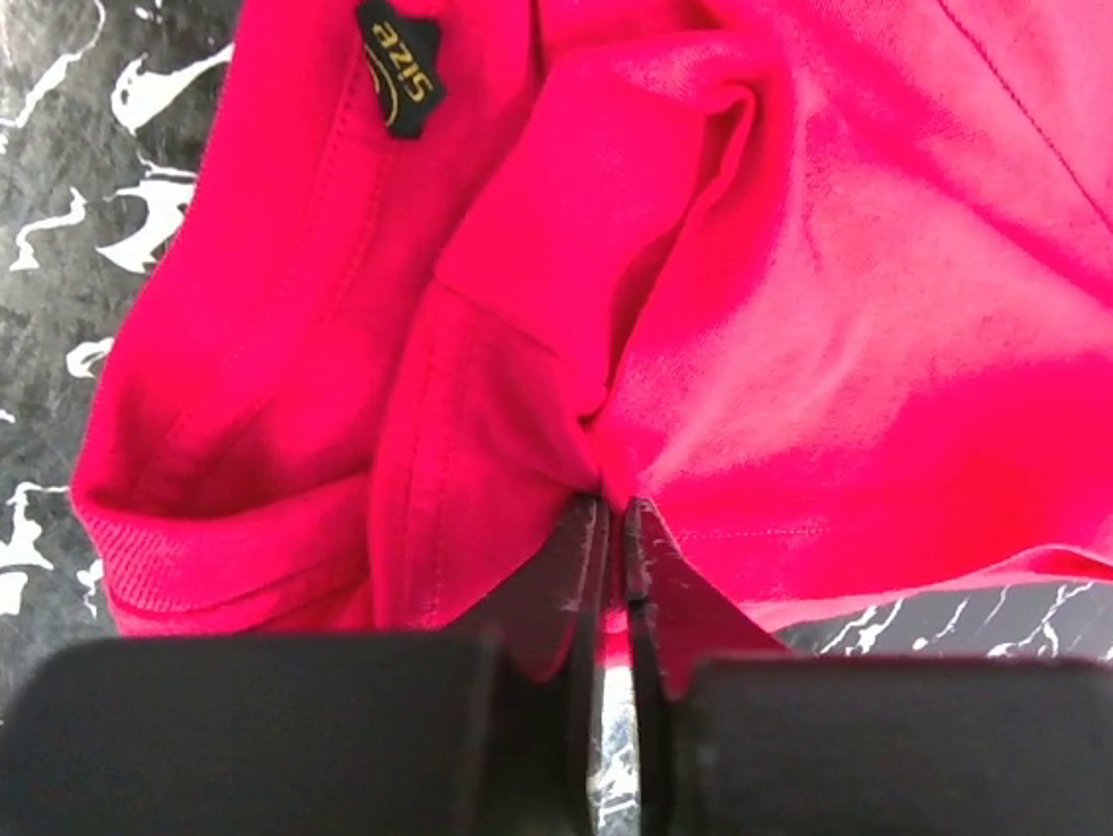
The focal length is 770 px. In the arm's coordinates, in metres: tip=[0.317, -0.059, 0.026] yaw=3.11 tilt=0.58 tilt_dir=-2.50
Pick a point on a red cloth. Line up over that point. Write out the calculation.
Red cloth: pixel (842, 244)
Going straight down, the gripper lands at: (618, 513)
Error right in the image: about 0.048 m
Error up in the image: about 0.048 m
Image right, in the arm's axes = (cos(yaw), sin(yaw)) = (cos(3.11), sin(3.11)) = (-1.000, 0.032)
Image up, in the arm's axes = (-sin(yaw), cos(yaw)) = (-0.032, -1.000)
Move = error right * image right + error up * image up = 0.048 * (-1.000, 0.032) + 0.048 * (-0.032, -1.000) = (-0.050, -0.046) m
New position = tip + move = (0.317, -0.059) + (-0.050, -0.046) = (0.267, -0.105) m
Length of the move = sqrt((-0.050)^2 + (-0.046)^2) = 0.068 m
Lined up before the move (within 0.02 m)? 0.068 >= 0.02, so no
